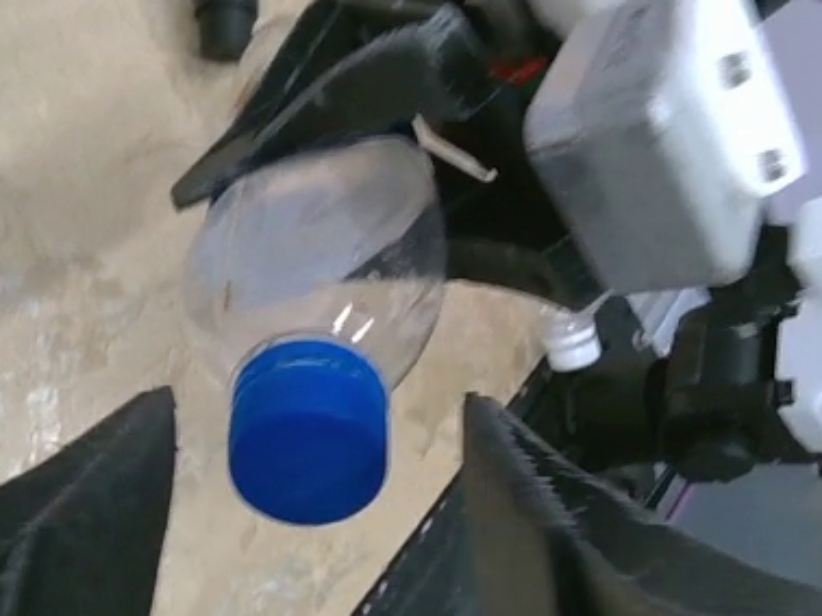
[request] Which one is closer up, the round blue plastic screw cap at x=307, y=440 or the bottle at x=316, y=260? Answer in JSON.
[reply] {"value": "round blue plastic screw cap"}
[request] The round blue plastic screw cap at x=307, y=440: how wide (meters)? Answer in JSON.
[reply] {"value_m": 0.027}
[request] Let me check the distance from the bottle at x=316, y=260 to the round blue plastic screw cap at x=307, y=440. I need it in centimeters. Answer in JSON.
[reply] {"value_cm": 5.0}
